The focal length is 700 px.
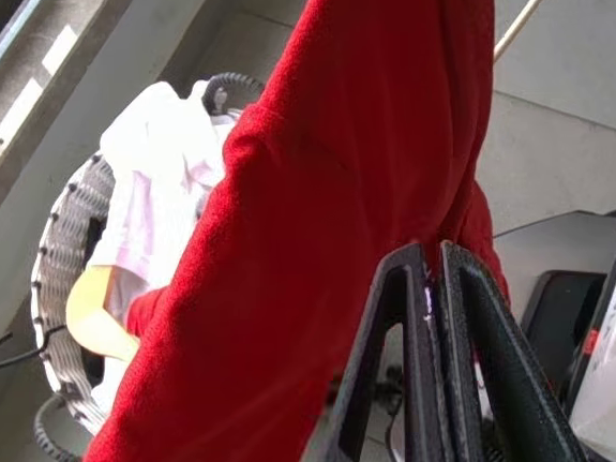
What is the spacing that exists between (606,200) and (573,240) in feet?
1.06

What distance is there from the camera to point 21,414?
1072 mm

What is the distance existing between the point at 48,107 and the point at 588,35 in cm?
85.9

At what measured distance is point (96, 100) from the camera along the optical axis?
3.458 feet

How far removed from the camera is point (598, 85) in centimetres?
113.5

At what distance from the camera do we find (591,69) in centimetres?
115.0

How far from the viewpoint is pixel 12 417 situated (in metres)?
1.07

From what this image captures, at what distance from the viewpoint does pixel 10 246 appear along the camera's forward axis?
3.239 feet

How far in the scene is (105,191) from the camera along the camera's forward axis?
2.780 feet

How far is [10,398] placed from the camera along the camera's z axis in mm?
1083

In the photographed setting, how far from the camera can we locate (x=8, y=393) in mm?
1087

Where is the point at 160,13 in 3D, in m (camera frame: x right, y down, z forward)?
(-0.224, -0.332, 1.132)

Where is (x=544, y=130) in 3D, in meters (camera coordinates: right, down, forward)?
(0.385, -0.162, 1.119)

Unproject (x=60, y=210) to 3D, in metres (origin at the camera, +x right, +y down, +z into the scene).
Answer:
(-0.272, -0.020, 0.802)

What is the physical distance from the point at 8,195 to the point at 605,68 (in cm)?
93.4
